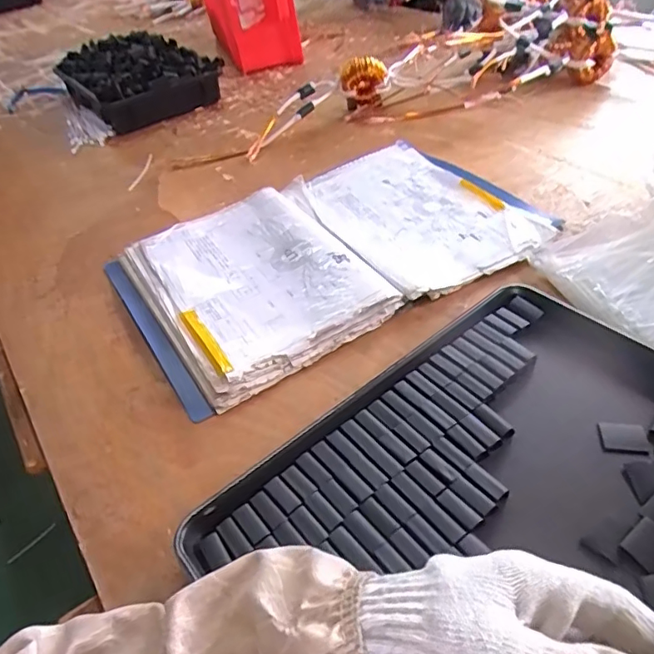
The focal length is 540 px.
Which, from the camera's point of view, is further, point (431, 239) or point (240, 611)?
point (431, 239)

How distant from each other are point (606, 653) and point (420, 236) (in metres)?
0.497

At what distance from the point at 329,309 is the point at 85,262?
361 millimetres

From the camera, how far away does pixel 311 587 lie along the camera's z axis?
25.4 cm

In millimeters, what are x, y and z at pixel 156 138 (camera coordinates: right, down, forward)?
(-314, -348, 989)

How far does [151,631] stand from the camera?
293 millimetres

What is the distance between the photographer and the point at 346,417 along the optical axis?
1.466ft

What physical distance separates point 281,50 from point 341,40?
0.193m

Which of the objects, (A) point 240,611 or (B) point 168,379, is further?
(B) point 168,379

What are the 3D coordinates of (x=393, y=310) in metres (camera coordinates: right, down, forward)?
(0.068, -0.017, 0.548)

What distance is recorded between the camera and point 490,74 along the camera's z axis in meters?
0.905

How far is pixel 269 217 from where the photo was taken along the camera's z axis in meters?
0.683

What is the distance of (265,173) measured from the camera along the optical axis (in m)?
0.840

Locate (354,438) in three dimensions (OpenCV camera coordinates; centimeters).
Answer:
(2.3, 9.0, 43.5)

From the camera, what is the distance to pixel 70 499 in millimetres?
437

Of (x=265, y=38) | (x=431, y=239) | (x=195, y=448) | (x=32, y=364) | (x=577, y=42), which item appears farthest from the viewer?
(x=265, y=38)

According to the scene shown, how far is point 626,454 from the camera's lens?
40.9cm

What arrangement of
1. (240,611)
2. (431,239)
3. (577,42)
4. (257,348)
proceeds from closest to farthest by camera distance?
(240,611) < (257,348) < (431,239) < (577,42)

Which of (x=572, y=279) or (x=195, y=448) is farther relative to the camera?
(x=572, y=279)

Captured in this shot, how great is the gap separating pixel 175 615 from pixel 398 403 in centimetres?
24.3

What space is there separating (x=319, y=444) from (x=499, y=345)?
19.2 cm

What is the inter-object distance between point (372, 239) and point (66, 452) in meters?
0.403

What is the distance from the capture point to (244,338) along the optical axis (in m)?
0.529
